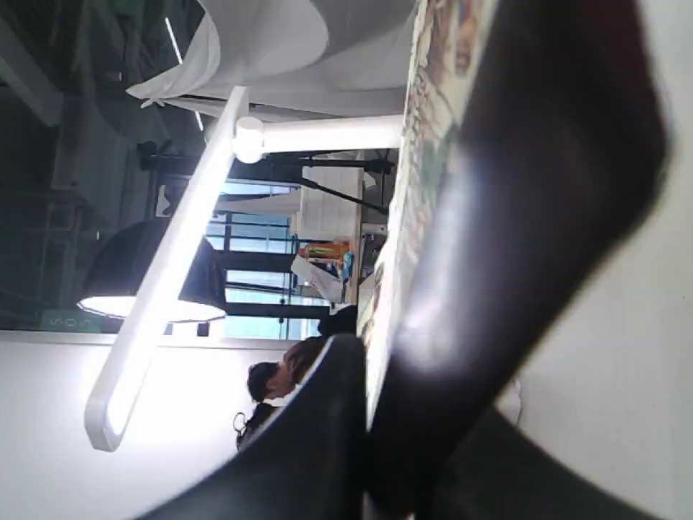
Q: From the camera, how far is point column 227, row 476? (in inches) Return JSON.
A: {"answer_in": 2.9}
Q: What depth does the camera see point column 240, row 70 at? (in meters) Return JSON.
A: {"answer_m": 2.000}
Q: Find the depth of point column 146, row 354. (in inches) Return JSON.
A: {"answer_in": 13.2}
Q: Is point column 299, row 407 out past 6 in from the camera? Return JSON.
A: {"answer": false}
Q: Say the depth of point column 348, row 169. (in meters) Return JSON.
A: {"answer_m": 2.253}
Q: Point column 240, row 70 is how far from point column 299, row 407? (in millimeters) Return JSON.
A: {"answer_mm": 2026}
